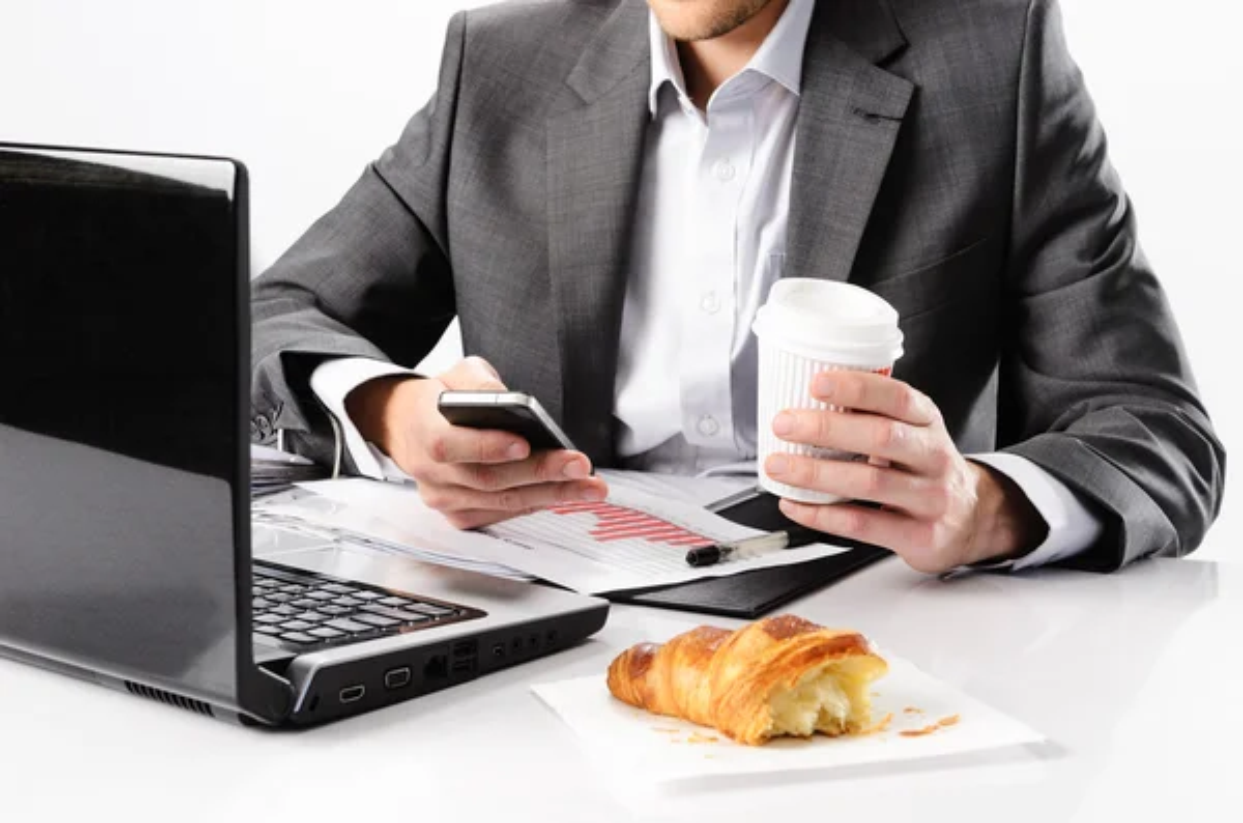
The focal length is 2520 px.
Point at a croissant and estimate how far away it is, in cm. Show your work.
Location: (755, 678)
Opposite edges: (610, 676), (883, 674)
Apparent size = √((883 − 610)² + (676 − 674)²) = 273 px
Real size ≈ 13.4 cm
Depth = focal length × real size ÷ apparent size = 2520 × 13.4 ÷ 273 = 123.7 cm
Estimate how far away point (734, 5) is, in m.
1.905
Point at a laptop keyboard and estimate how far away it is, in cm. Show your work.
Location: (336, 610)
Opposite edges: (251, 604), (481, 616)
Apparent size = √((481 − 251)² + (616 − 604)²) = 230 px
Real size ≈ 12.2 cm
Depth = focal length × real size ÷ apparent size = 2520 × 12.2 ÷ 230 = 133.7 cm
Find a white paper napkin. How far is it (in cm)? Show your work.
Location: (721, 755)
Opposite edges: (539, 697), (1041, 734)
Apparent size = √((1041 − 539)² + (734 − 697)²) = 503 px
Real size ≈ 24.6 cm
Depth = focal length × real size ÷ apparent size = 2520 × 24.6 ÷ 503 = 123.2 cm
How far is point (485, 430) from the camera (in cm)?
152.2
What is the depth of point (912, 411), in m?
1.467
